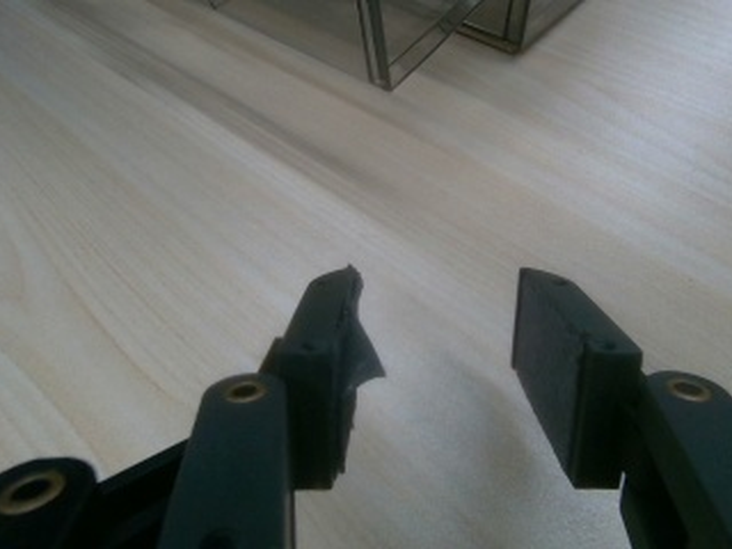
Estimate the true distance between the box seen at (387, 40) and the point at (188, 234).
Around 8.5 centimetres.
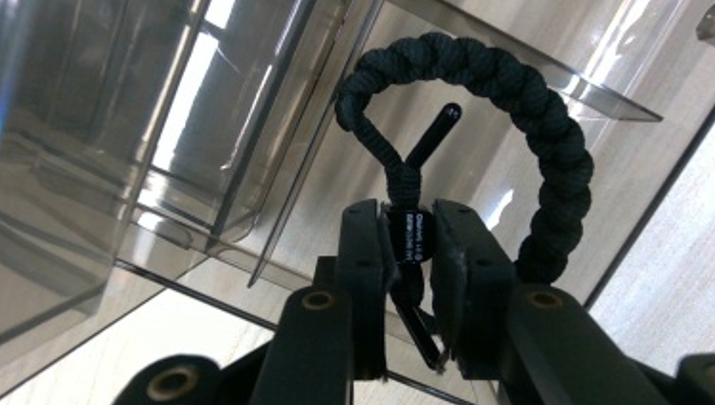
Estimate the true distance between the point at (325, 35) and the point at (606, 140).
Around 9.5 centimetres.
